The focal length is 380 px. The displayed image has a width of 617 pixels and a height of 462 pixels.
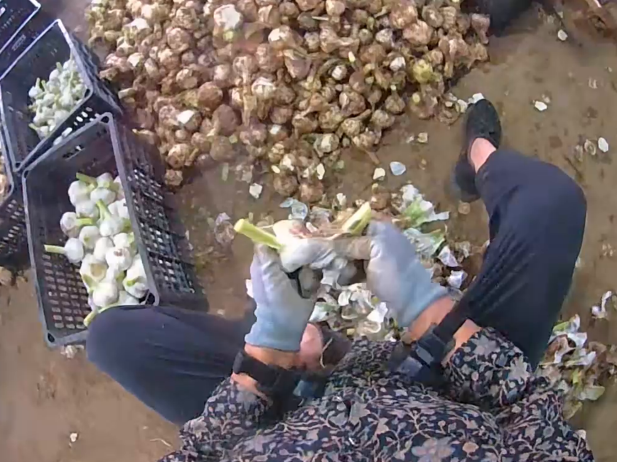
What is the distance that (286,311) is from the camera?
1.350 feet

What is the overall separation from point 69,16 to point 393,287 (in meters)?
1.519

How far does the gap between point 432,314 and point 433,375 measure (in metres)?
0.075

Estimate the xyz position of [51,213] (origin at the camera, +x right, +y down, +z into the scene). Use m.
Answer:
(-0.616, -0.029, 0.767)

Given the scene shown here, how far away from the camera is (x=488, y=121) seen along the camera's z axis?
0.721m

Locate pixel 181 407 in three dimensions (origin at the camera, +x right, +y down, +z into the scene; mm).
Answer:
(-184, 277, 515)

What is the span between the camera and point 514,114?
2.558ft

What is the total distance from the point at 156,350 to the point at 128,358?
0.048m

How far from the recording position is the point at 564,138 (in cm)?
75.9

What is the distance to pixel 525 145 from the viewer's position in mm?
775

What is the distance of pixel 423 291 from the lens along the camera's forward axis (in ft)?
1.279

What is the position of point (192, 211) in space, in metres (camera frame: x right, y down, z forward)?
(-0.275, -0.046, 0.875)

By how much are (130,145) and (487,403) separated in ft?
2.657

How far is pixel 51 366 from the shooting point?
878 millimetres

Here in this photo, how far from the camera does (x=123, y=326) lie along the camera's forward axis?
19.49 inches

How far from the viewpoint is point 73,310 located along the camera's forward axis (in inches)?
28.43
